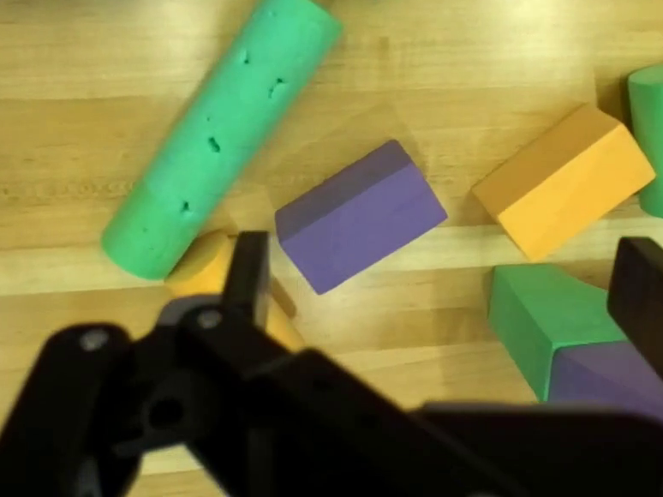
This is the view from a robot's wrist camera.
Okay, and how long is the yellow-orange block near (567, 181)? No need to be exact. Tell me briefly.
7 centimetres.
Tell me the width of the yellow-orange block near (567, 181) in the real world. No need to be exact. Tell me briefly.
Close to 5 centimetres.
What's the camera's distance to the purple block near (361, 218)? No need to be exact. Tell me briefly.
Depth: 30 centimetres.
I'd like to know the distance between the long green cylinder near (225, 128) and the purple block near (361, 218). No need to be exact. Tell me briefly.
Best guess: 8 centimetres.
